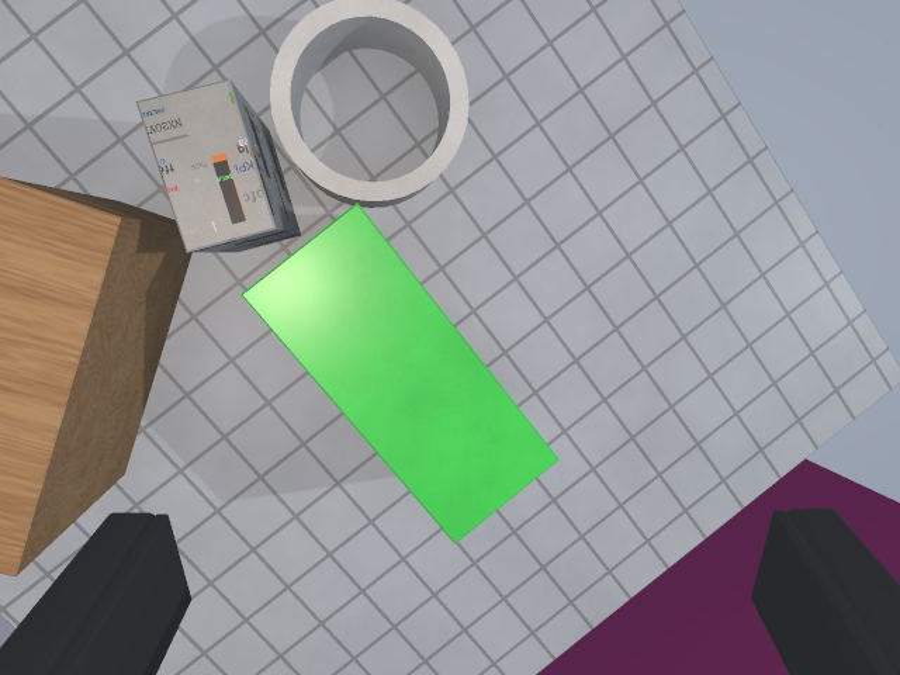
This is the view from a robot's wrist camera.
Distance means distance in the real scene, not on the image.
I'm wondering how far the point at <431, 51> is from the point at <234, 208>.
13.1 cm
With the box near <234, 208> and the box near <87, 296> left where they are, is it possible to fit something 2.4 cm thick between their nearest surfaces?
nope
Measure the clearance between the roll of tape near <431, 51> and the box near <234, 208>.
0.7 cm
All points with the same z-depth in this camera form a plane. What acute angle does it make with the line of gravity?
79 degrees
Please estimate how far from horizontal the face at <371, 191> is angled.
0 degrees
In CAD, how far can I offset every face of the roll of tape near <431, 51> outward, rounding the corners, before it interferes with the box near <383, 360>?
0.5 cm
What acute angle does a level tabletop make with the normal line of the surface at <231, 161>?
90 degrees
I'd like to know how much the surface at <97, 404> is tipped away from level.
90 degrees
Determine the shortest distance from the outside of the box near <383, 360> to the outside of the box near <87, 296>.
4.5 cm
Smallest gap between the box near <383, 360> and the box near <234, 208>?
1.1 cm
